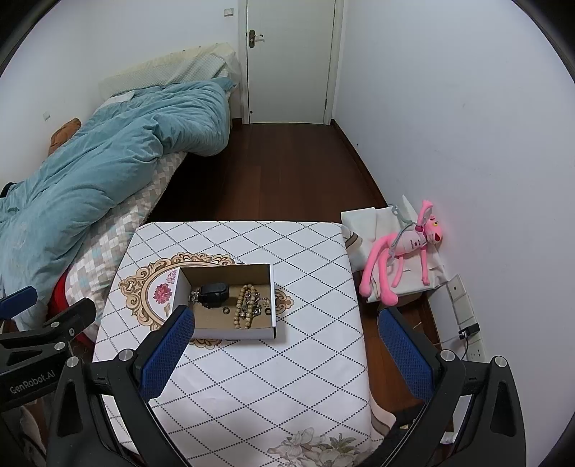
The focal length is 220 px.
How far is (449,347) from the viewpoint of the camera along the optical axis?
0.626 meters

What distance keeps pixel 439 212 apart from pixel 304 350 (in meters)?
0.749

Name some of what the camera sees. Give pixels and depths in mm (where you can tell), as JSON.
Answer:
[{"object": "open white cardboard box", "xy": [230, 332], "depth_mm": 335}, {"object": "blue duvet", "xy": [100, 168]}, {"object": "pink plush toy", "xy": [399, 255], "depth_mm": 810}, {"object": "black watch", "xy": [213, 294], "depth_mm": 380}, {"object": "closed door", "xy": [287, 60], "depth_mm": 1559}, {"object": "diamond-pattern cloth", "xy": [259, 387], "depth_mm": 323}]

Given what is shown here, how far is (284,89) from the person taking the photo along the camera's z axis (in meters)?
1.809

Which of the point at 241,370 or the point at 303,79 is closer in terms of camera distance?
the point at 241,370

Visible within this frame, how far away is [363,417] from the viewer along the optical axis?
282 mm

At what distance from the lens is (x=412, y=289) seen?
0.721 m

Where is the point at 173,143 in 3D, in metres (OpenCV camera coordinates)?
(-0.452, -0.404, 0.740)

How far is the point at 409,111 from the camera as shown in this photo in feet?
2.635

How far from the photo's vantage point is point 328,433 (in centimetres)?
26.9

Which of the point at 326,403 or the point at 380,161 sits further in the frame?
the point at 380,161

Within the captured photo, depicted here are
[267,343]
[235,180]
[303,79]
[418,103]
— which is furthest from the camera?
[303,79]

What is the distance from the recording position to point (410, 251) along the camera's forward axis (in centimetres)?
78.7

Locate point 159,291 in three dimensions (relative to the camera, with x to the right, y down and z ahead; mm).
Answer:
(-280, 104, 429)

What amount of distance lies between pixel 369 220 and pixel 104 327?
100.4 cm

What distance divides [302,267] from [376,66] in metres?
1.388

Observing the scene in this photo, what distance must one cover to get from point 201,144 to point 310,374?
1.051 metres

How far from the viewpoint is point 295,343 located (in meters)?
0.378
